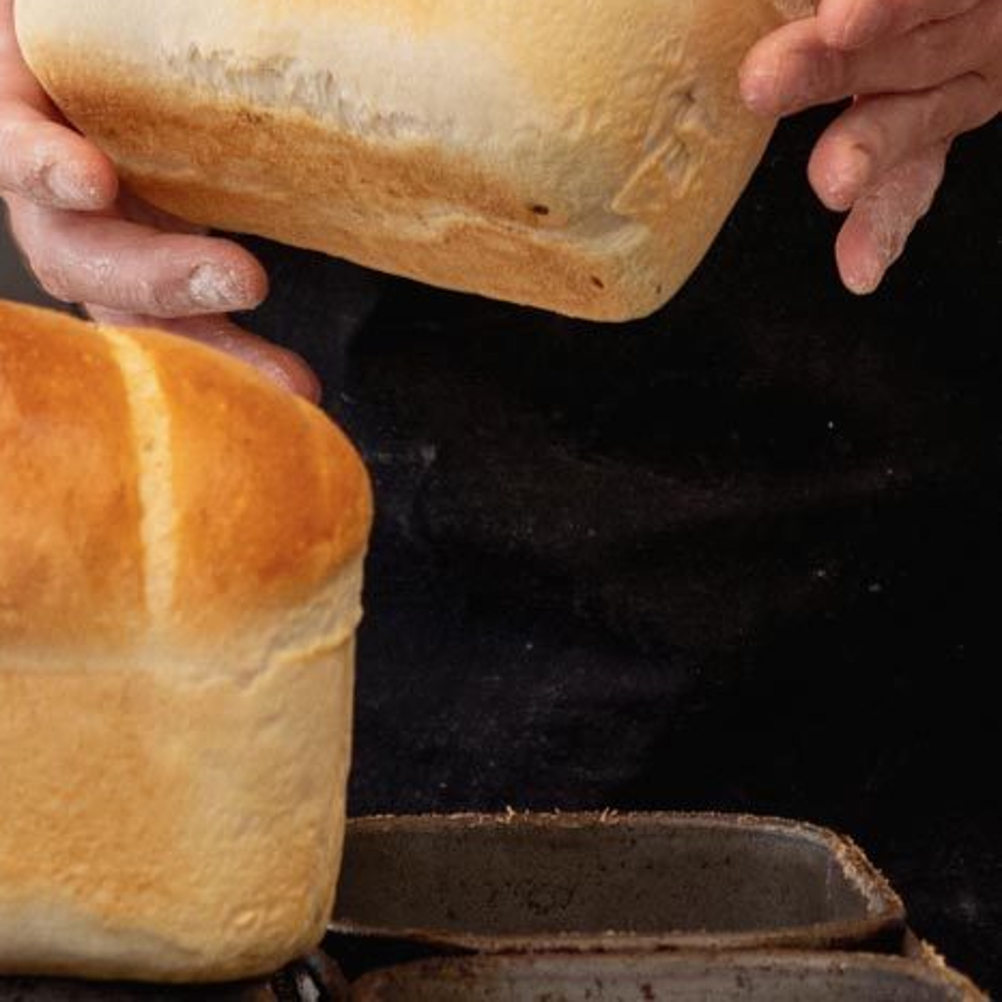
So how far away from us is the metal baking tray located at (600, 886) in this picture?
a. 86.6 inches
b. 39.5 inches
b
